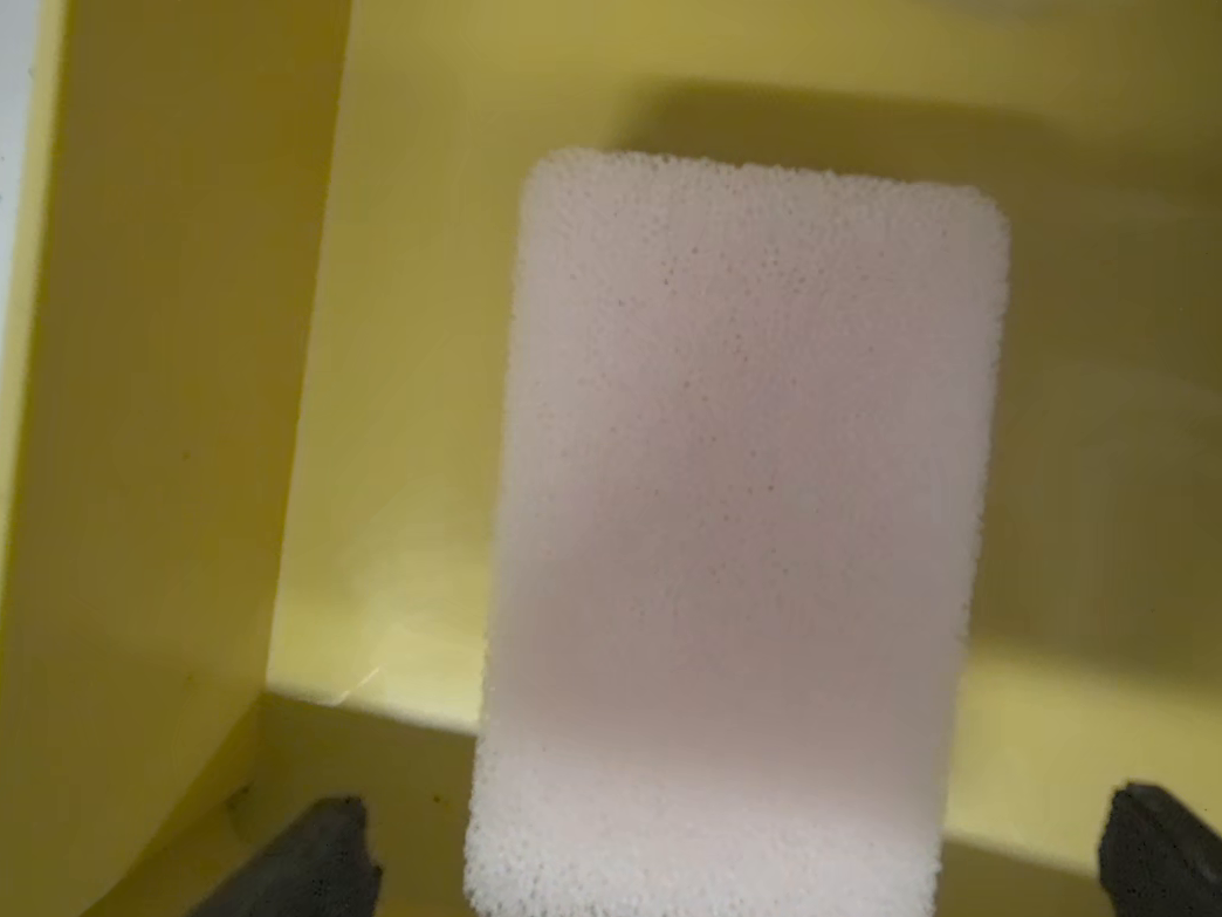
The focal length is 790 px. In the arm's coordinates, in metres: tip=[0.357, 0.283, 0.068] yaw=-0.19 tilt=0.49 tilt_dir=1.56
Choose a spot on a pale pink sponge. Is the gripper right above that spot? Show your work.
Pale pink sponge: at (739, 549)
Where the gripper would land: (748, 758)
Gap right in the picture ≈ -0.001 m
Gap up in the picture ≈ 0.028 m
Picture right, in the arm's axes = (cos(yaw), sin(yaw)) = (cos(-0.19), sin(-0.19)) = (0.982, -0.189)
Picture up, in the arm's axes = (-sin(yaw), cos(yaw)) = (0.189, 0.982)
Move = gap right × picture right + gap up × picture up = -0.001 × (0.982, -0.189) + 0.028 × (0.189, 0.982) = (0.004, 0.028) m
Goal = tip + move = (0.357, 0.283) + (0.004, 0.028) = (0.361, 0.311) m
Distance to move = √(0.004² + 0.028²) = 0.028 m
Lined up (within 0.02 m)? 0.028 ≥ 0.02, so no
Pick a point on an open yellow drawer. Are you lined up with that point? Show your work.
Open yellow drawer: at (166, 307)
Where the gripper would land: (748, 758)
Gap right in the picture ≈ -0.081 m
Gap up in the picture ≈ 0.061 m
Picture right, in the arm's axes = (cos(yaw), sin(yaw)) = (cos(-0.19), sin(-0.19)) = (0.982, -0.189)
Picture up, in the arm's axes = (-sin(yaw), cos(yaw)) = (0.189, 0.982)
Move = gap right × picture right + gap up × picture up = -0.081 × (0.982, -0.189) + 0.061 × (0.189, 0.982) = (-0.068, 0.075) m
Goal = tip + move = (0.357, 0.283) + (-0.068, 0.075) = (0.289, 0.358) m
Distance to move = √((-0.068)² + 0.075²) = 0.101 m
Lined up (within 0.02 m)? 0.101 ≥ 0.02, so no
